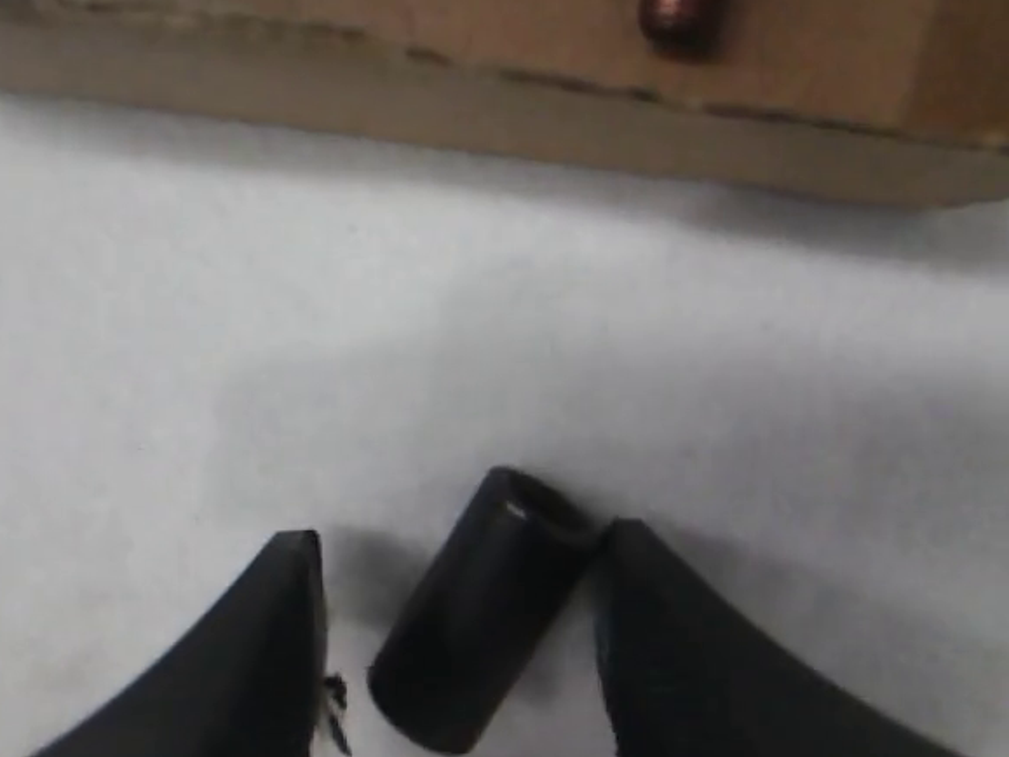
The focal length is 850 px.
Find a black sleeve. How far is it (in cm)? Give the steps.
Position in the image: (478, 614)
Edges: (405, 734), (557, 490)
Size in the image = √((557 − 405)² + (734 − 490)²) = 287 px
Actual size ≈ 3.8 cm
Distance = focal length × actual size ÷ size in the image = 850 × 3.8 ÷ 287 = 11.3 cm
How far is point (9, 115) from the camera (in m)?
0.130
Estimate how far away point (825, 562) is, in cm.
11.6
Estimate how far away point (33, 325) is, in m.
0.132
